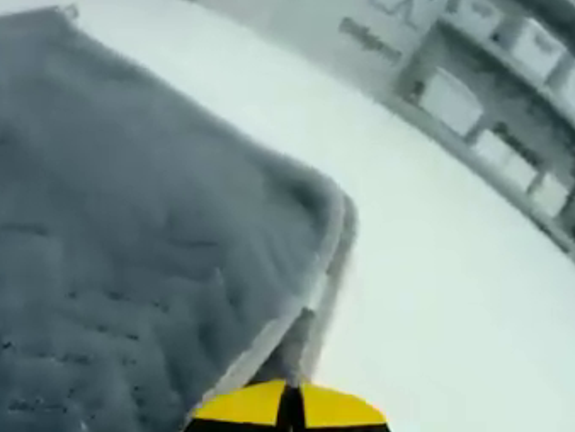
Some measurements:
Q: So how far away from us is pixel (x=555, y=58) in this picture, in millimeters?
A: 1347 mm
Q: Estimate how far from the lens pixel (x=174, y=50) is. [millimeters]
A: 387 mm
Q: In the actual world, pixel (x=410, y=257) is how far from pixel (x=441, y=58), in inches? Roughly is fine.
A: 94 in
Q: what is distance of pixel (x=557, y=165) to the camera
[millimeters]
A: 2041 mm
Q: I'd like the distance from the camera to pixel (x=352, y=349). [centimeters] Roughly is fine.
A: 15 cm
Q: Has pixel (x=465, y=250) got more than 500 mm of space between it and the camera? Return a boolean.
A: false
